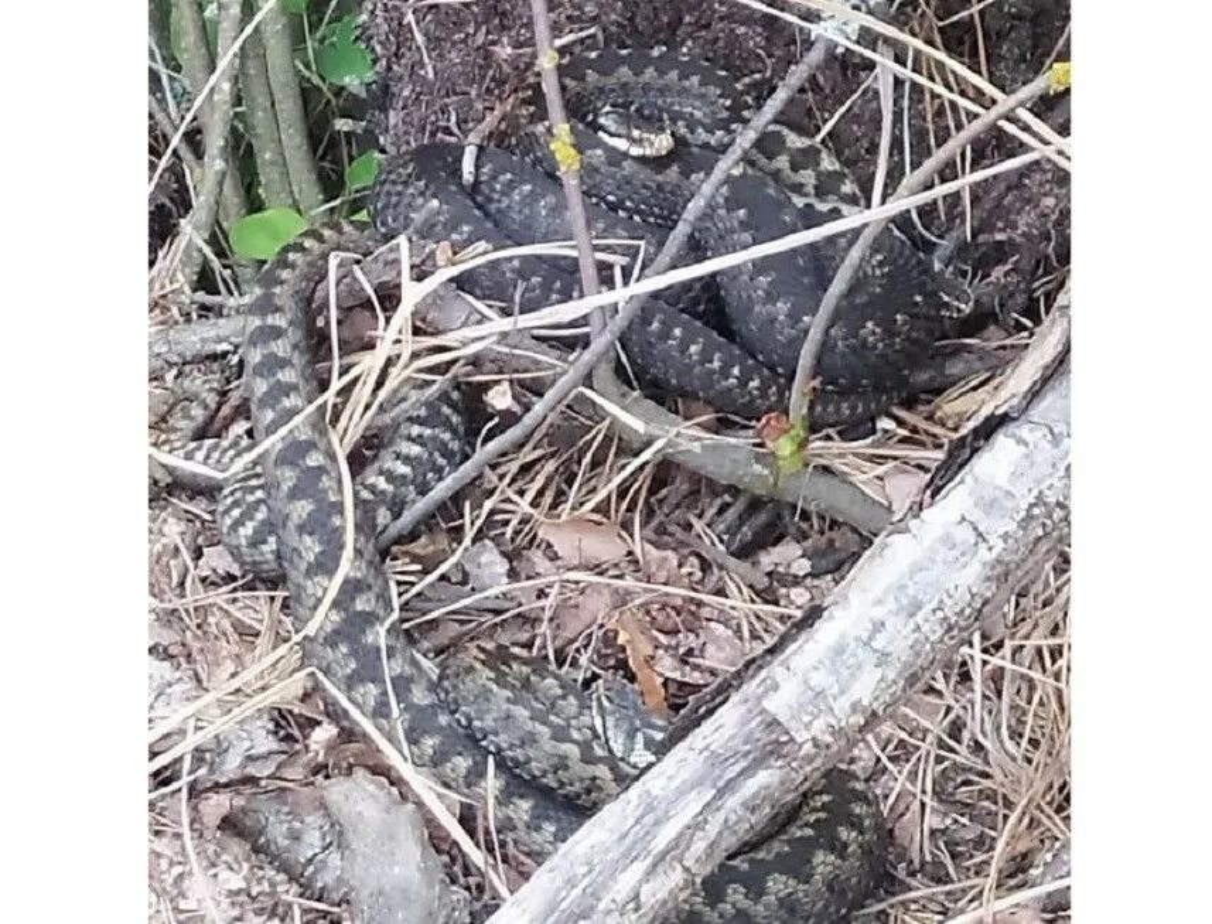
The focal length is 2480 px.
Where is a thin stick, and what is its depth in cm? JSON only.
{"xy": [624, 309], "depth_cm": 88.7}
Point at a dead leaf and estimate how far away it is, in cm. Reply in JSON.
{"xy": [642, 662], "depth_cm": 87.9}
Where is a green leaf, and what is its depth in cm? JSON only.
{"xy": [265, 232], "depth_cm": 92.1}
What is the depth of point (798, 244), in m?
0.871
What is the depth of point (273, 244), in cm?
92.2
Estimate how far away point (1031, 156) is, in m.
0.845
